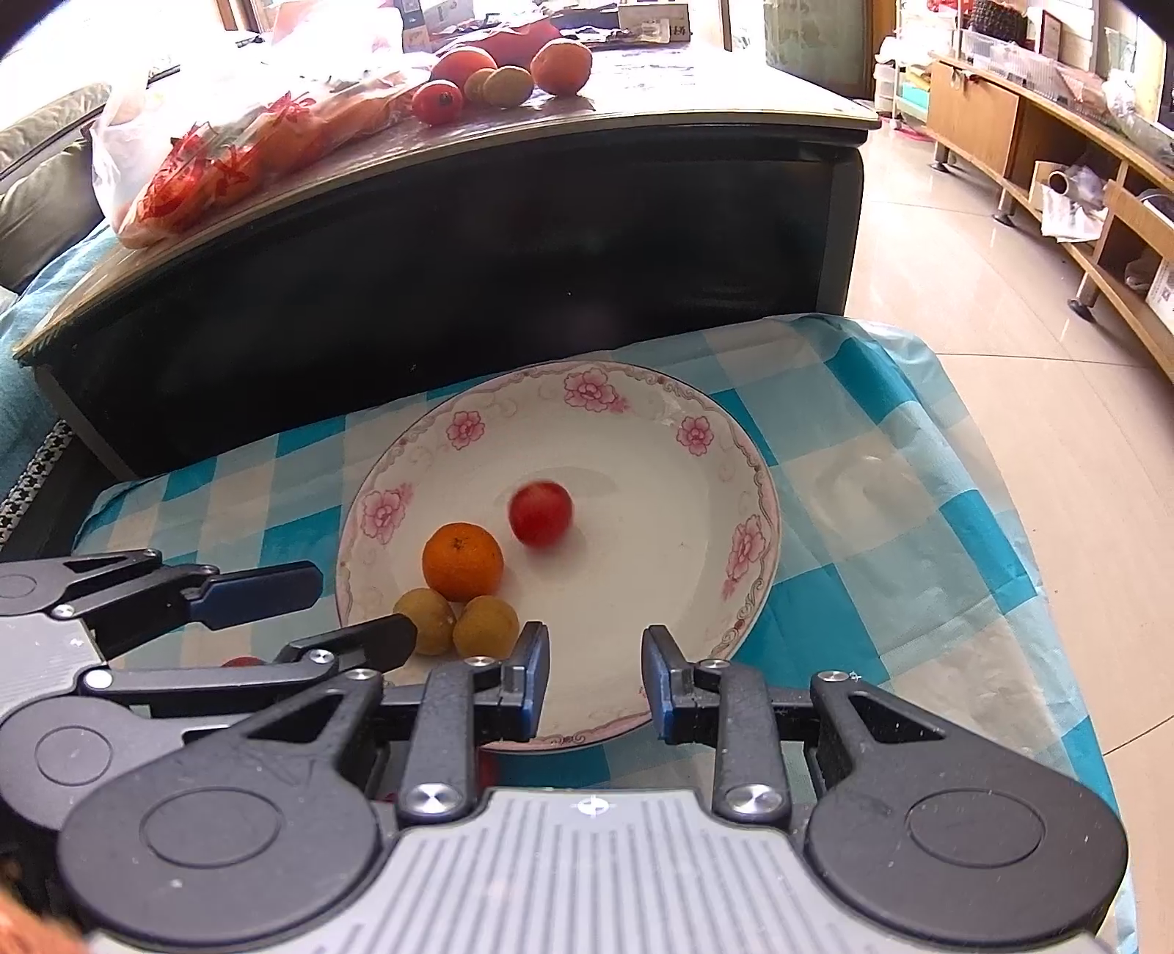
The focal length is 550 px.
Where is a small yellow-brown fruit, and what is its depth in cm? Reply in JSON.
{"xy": [507, 87], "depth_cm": 23.3}
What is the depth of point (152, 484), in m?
0.323
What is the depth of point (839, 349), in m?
0.278
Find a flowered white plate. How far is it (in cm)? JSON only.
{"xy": [674, 534], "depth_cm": 23.0}
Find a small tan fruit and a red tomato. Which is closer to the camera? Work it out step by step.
Small tan fruit: pixel (425, 607), depth ≈ 20.0 cm
Red tomato: pixel (540, 508), depth ≈ 22.7 cm
Depths: 20.0 < 22.7
Closer: small tan fruit
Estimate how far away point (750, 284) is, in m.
0.290
